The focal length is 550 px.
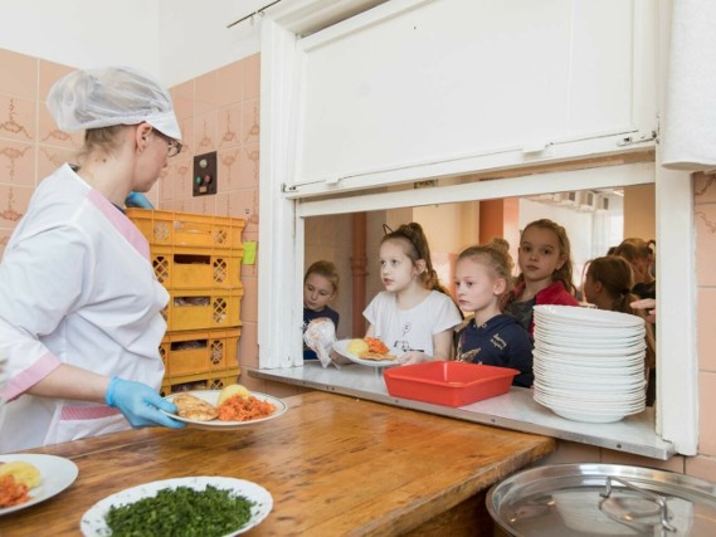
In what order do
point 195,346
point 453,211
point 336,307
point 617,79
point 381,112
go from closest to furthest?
point 617,79 → point 381,112 → point 195,346 → point 336,307 → point 453,211

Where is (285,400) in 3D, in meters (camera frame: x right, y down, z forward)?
(-0.22, 0.40, 1.67)

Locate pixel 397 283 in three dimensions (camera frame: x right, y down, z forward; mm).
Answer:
(163, 63, 2280)

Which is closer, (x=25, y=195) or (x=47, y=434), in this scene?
(x=47, y=434)

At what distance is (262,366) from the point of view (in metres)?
2.13

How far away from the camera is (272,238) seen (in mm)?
2114

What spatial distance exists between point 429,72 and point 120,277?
3.53 feet

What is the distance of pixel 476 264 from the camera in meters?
2.08

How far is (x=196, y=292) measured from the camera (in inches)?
82.3

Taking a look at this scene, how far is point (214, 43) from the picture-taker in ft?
8.02

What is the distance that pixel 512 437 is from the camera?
52.2 inches

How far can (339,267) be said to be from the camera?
313 centimetres

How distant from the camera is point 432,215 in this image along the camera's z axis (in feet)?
12.6

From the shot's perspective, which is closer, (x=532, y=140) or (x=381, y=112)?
(x=532, y=140)

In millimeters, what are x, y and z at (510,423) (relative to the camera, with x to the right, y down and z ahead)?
(379, 386, 1361)

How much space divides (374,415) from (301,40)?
56.4 inches

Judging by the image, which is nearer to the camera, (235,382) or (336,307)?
(235,382)

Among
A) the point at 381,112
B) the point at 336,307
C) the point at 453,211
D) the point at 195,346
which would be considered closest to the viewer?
the point at 381,112

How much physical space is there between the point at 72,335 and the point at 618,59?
4.91 ft

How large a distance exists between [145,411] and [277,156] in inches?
46.6

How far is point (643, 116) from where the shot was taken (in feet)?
4.11

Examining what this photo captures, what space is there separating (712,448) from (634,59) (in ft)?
2.93

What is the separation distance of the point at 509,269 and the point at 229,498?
62.9 inches
